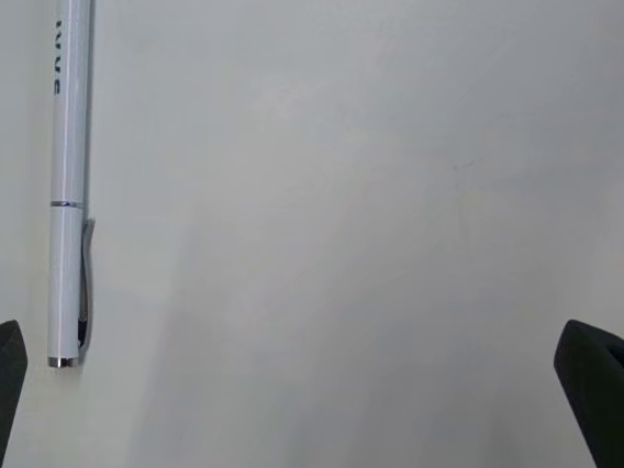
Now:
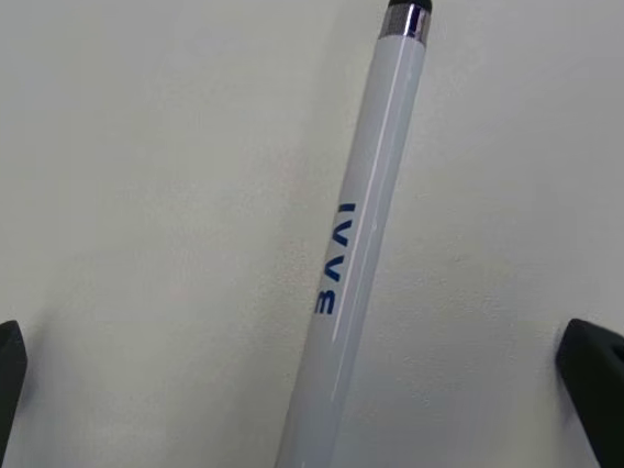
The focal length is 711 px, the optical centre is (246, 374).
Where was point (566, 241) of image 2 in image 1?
[207, 14]
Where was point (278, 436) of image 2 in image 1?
[55, 183]
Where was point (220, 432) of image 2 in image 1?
[21, 188]
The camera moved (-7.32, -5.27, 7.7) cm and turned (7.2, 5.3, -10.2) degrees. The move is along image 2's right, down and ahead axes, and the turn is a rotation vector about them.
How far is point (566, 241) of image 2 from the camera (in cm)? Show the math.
Match in image 1: (207, 14)
Lens distortion: small
Corrected for the turn = (207, 14) rotated by (-7.2, -5.3, 10.2) degrees = (199, 111)
Shift in x = 199 - 566 = -367 px
Pixels from centre = 199 - 246 = -47 px
Depth = (focal length * move right - pixels from centre * move ahead) / shift = (711 * (-7.32) - (-47) * 7.7) / (-367) = (-5204.52 - (-361.9)) / (-367) = -4842.62 / (-367) = 13.2 cm
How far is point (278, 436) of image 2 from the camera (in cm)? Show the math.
Match in image 1: (55, 183)
Lens distortion: small
Corrected for the turn = (55, 183) rotated by (-7.2, -5.3, 10.2) degrees = (19, 236)
Shift in x = 19 - 278 = -259 px
Pixels from centre = 19 - 246 = -227 px
Depth = (focal length * move right - pixels from centre * move ahead) / shift = (711 * (-7.32) - (-227) * 7.7) / (-259) = (-5204.52 - (-1747.9)) / (-259) = -3456.62 / (-259) = 13.3 cm
